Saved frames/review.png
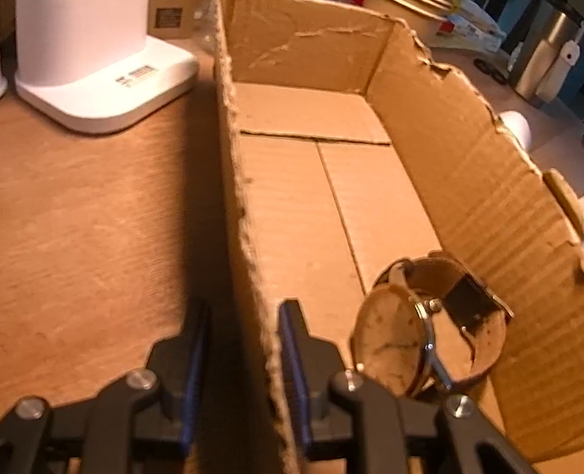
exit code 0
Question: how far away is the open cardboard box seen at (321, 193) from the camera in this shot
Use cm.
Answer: 18.2

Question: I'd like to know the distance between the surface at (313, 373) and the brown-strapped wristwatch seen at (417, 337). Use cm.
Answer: 3.9

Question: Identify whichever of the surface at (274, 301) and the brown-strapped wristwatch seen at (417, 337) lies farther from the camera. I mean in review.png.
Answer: surface at (274, 301)

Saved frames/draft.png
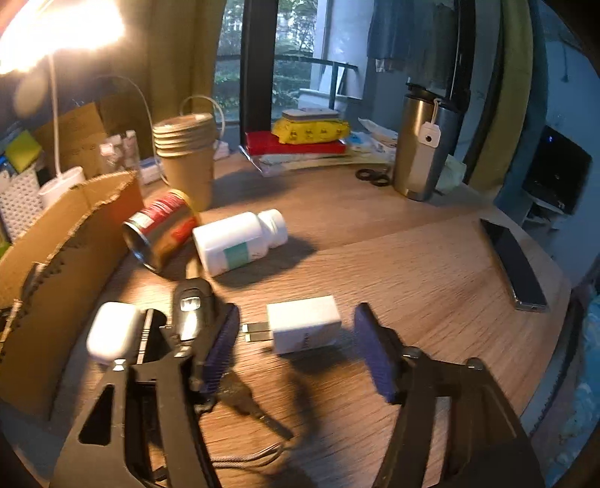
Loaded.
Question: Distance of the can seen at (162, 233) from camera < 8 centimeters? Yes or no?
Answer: no

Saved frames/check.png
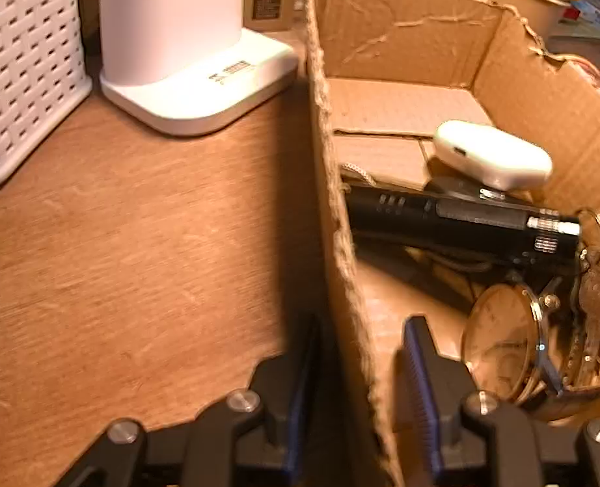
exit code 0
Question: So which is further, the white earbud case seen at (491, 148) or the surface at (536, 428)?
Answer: white earbud case seen at (491, 148)

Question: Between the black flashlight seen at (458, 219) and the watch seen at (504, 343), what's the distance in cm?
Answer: 4.2

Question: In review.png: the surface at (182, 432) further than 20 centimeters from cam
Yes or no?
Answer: no

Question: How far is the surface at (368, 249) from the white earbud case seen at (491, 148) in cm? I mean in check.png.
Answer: 6.6

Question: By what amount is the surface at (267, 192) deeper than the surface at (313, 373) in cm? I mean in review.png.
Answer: 8.9

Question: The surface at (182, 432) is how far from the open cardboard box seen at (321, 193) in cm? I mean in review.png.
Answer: 13.7

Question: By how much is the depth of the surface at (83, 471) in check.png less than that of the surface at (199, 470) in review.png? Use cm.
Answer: 3.7

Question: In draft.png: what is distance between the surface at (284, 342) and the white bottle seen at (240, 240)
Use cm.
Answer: 8.6

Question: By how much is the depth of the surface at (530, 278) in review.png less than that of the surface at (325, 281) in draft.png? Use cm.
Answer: 6.4

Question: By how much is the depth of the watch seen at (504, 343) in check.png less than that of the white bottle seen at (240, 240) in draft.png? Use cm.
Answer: 7.1

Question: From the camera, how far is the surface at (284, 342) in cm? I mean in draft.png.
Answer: 12.6

